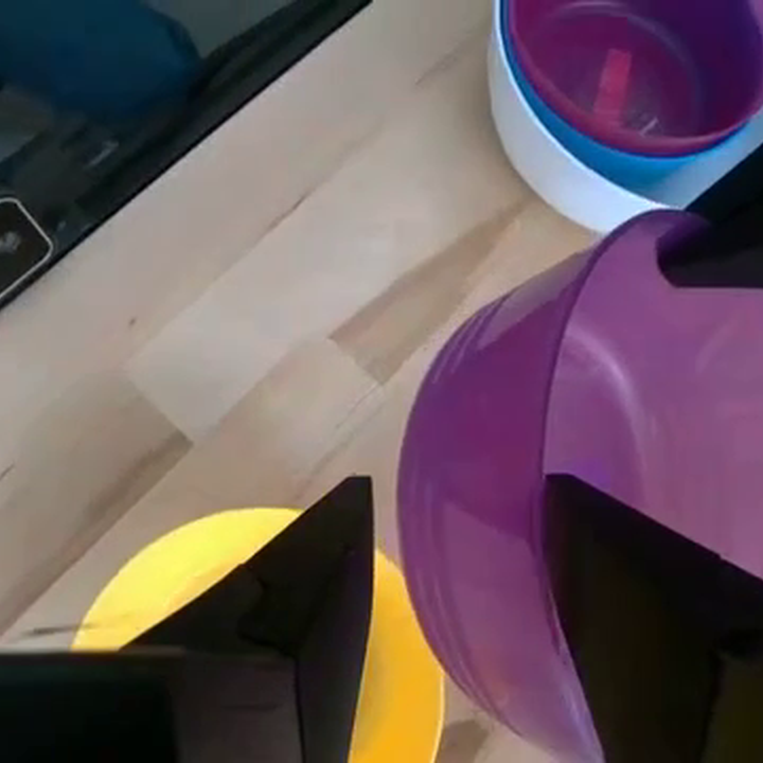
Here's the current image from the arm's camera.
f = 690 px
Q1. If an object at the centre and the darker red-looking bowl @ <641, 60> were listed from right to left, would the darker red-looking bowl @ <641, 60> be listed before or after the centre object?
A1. Before

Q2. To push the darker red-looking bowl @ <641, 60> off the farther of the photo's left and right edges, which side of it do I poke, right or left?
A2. Right

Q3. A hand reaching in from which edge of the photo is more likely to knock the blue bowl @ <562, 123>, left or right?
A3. Right

